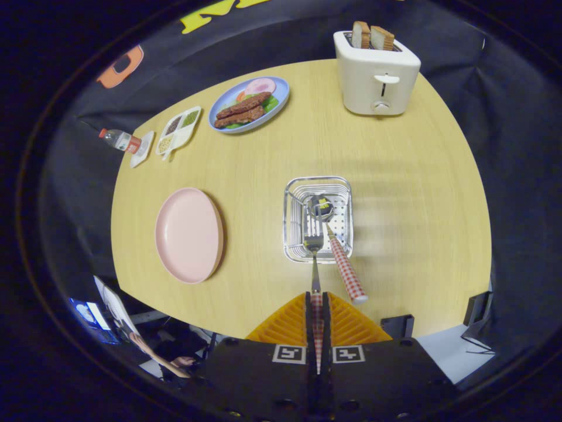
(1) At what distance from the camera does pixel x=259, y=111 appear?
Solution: approximately 33.5 centimetres
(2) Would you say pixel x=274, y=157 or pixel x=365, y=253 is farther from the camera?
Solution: pixel x=274, y=157
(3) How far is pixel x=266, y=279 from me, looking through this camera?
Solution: approximately 30.7 centimetres
